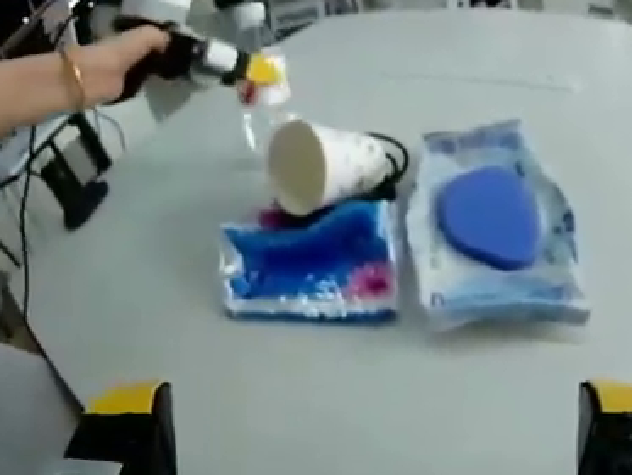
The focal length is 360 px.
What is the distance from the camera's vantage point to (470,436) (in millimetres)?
155

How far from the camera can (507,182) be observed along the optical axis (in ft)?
0.858

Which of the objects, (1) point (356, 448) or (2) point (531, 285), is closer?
(1) point (356, 448)

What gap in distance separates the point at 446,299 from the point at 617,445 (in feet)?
0.481

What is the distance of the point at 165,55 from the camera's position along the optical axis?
26.8 cm

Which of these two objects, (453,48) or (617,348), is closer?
(617,348)

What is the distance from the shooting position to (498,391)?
0.166 metres

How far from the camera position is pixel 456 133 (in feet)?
1.025

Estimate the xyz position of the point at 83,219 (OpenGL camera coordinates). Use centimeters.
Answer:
(-35.7, 2.5, -46.6)

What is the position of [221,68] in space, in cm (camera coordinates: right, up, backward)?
(-8.9, 14.8, -28.9)

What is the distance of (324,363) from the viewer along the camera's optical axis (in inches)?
8.45

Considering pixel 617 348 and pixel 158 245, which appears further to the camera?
pixel 158 245

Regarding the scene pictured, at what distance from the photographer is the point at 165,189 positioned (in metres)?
0.448

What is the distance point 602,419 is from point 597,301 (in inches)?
6.15

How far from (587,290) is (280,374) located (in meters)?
0.209

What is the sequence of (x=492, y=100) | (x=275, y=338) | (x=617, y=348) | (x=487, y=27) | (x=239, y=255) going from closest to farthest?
(x=617, y=348) → (x=275, y=338) → (x=239, y=255) → (x=492, y=100) → (x=487, y=27)

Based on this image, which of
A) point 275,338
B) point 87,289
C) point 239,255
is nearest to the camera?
point 275,338

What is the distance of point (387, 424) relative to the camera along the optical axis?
175 millimetres

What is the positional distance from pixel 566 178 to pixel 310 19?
2954 mm

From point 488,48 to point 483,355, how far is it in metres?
0.574

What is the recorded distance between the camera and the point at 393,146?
36.1cm

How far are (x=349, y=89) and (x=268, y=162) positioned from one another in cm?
29.4

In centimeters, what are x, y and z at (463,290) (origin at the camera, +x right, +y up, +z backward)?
(8.9, -3.3, -20.4)
